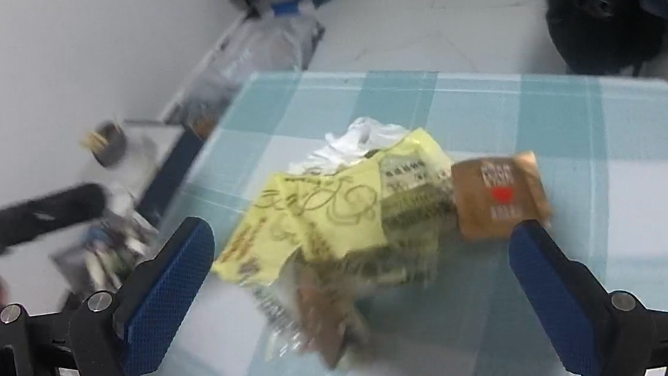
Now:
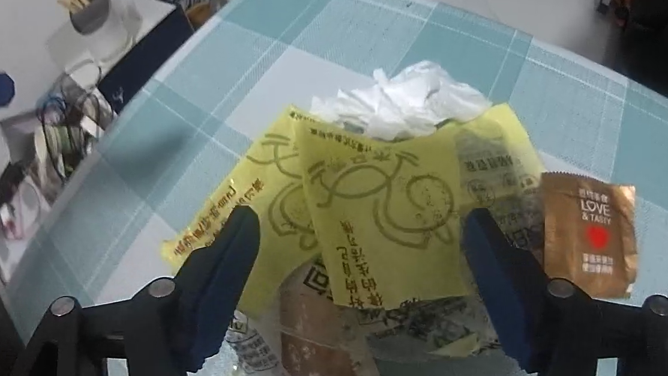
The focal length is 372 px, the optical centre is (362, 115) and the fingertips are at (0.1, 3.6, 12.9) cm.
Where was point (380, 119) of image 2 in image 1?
[331, 163]
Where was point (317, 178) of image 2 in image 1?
[292, 203]
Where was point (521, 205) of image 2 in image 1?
[433, 189]
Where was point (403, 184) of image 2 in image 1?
[343, 194]
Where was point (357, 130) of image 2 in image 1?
[317, 174]
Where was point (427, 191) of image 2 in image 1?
[358, 194]
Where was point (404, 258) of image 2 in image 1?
[346, 231]
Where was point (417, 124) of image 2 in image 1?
[352, 159]
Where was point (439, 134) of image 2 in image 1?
[367, 161]
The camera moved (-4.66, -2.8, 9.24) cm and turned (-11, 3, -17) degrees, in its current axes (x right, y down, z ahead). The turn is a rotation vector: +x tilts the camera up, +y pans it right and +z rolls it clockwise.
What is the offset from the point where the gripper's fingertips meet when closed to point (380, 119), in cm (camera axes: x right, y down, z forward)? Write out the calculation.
Match in image 1: (331, 163)
Lens distortion: small
With the camera's turn undone = (331, 163) rotated by (11, -3, 17) degrees = (309, 78)
Shift in x = 309 - 380 = -71 px
Pixels from centre = 309 - 362 = -53 px
Depth = (focal length · move right - pixels from centre · move ahead) / shift = (372 · (-4.66) - (-53) · 9.24) / (-71) = (-1733.52 - (-489.72)) / (-71) = -1243.8 / (-71) = 17.5 cm
Right of the camera = (x - centre x) · depth / focal length = (380 - 362) · 17.5 / 372 = 0.8 cm
Down from the camera = (y - centre y) · depth / focal length = (119 - 115) · 17.5 / 372 = 0.2 cm
From the fingertips = (right, down, depth) - fingertips = (0.8, 0.2, 17.5) - (0.1, 3.6, 12.9) = (0.7, -3.4, 4.6) cm
Between the fingers? no
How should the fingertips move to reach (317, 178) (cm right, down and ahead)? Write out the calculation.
Match in image 1: (292, 203)
Lens distortion: small
With the camera's turn undone = (292, 203) rotated by (11, -3, 17) degrees = (261, 105)
Shift in y = 105 - 178 = -73 px
Pixels from centre = 105 - 115 = -10 px
Depth = (focal length · move down - pixels from centre · move ahead) / shift = (372 · (-2.8) - (-10) · 9.24) / (-73) = (-1041.6 - (-92.4)) / (-73) = -949.2 / (-73) = 13.0 cm
Right of the camera = (x - centre x) · depth / focal length = (317 - 362) · 13.0 / 372 = -1.6 cm
Down from the camera = (y - centre y) · depth / focal length = (178 - 115) · 13.0 / 372 = 2.2 cm
From the fingertips = (right, down, depth) - fingertips = (-1.6, 2.2, 13.0) - (0.1, 3.6, 12.9) = (-1.7, -1.4, 0.1) cm
Between the fingers? maybe
